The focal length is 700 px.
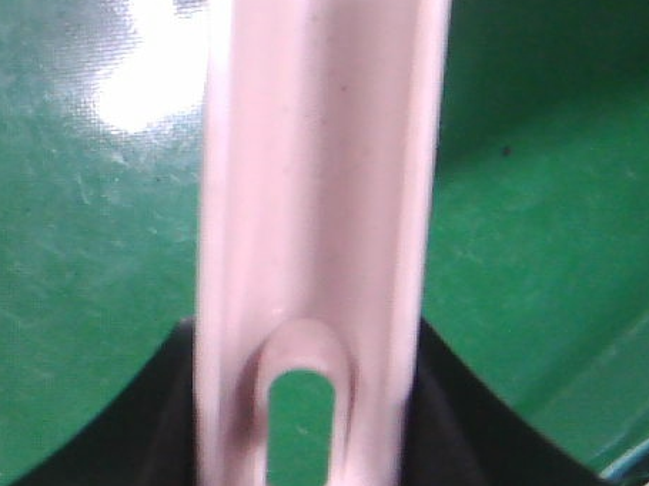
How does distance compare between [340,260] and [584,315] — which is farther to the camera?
[584,315]

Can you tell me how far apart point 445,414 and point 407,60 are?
0.173 ft

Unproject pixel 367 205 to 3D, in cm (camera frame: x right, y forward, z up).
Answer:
(0.7, 11.5, 0.6)

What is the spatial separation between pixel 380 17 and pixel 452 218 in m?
0.08

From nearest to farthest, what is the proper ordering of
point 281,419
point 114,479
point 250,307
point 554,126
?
point 114,479
point 250,307
point 554,126
point 281,419

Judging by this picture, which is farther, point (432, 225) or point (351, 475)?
point (432, 225)

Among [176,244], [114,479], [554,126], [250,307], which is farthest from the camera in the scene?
[176,244]

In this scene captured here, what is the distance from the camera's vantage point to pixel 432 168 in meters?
0.18

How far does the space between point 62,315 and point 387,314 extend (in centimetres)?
13.6

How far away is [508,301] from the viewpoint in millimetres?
198

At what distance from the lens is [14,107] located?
17.3 cm

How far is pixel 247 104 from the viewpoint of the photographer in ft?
0.36

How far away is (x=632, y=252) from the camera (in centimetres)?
18.8

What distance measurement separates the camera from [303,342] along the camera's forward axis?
0.366ft

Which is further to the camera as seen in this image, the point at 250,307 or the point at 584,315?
the point at 584,315

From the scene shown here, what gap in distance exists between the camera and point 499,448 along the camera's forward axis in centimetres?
8.0

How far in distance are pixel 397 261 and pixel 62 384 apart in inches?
6.19

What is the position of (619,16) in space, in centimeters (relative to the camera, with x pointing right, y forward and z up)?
(6.4, 15.5, 5.0)

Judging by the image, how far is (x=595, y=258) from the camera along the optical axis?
189 mm

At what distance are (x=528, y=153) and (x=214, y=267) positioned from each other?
0.10 meters

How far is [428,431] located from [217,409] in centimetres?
2.8

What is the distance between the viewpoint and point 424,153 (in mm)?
104

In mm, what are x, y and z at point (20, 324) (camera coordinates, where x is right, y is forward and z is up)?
(-91, 212, -24)
